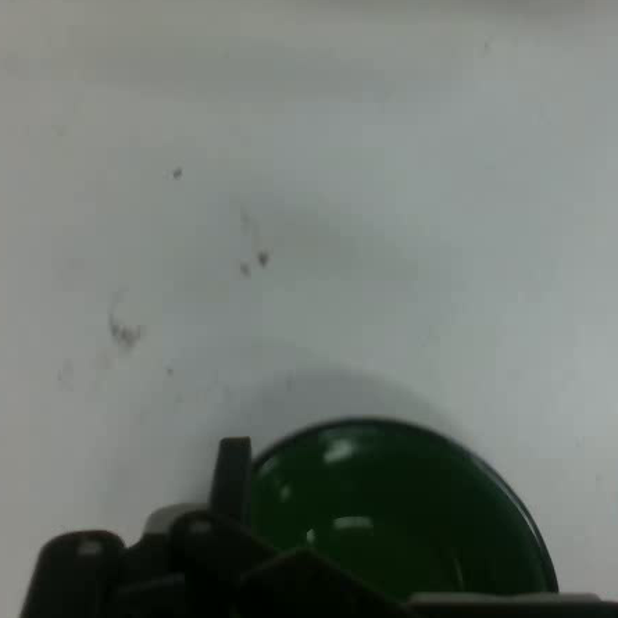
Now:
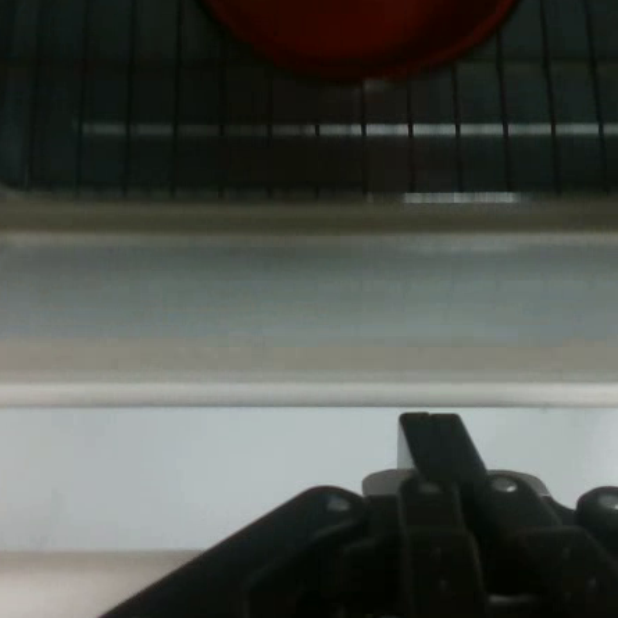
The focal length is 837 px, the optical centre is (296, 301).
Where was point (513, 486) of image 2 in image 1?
on the gripper
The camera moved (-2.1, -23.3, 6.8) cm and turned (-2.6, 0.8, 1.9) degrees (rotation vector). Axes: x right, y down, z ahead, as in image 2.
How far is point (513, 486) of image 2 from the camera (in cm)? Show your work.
Same point in image 1: it moves with the camera, so can't triangulate
Estimated depth ≈ 13.5 cm
